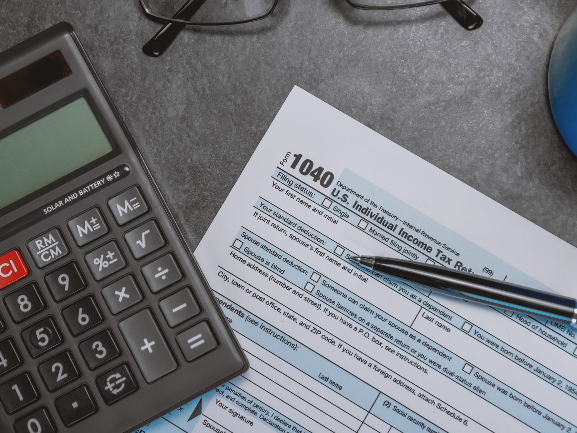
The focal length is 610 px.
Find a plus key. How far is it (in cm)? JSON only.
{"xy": [147, 345], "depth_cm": 19.8}
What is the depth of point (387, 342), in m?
0.21
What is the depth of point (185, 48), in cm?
22.0
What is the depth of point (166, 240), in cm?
20.2
